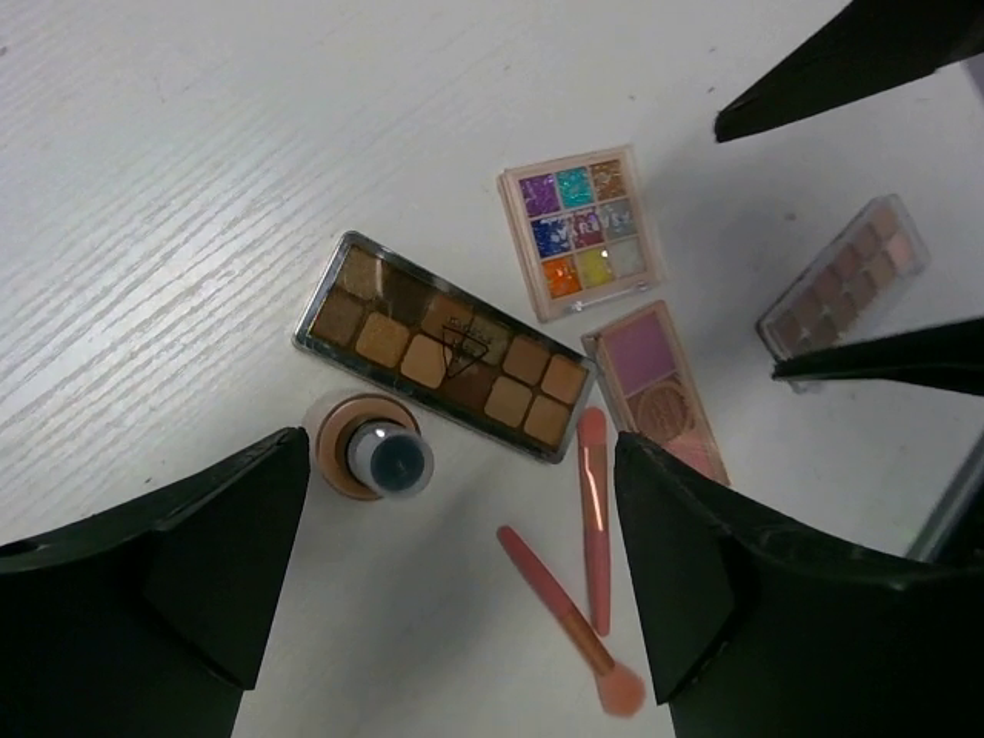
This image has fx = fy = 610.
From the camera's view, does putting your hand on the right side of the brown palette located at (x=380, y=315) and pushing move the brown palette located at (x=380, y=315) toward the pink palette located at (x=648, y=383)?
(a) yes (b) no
b
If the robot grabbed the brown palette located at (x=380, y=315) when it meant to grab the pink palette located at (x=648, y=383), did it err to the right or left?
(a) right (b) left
b
